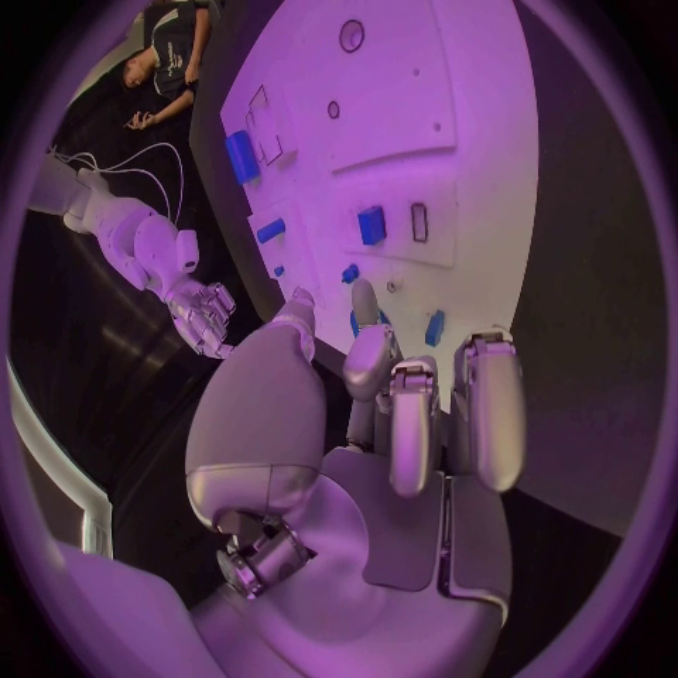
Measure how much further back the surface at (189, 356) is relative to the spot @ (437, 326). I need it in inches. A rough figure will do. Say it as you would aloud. thirty-seven inches
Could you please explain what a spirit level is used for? A spirit level is used to check whether a surface is perfectly horizontal or vertical.
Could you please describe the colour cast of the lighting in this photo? A strong purple tint.
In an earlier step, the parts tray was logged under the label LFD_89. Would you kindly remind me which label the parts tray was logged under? The parts tray was logged under the label LFD_89.
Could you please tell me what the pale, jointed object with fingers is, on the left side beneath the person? It is a robotic arm with a hand.
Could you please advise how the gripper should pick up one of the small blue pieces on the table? Gently, with a fingertip pinch.
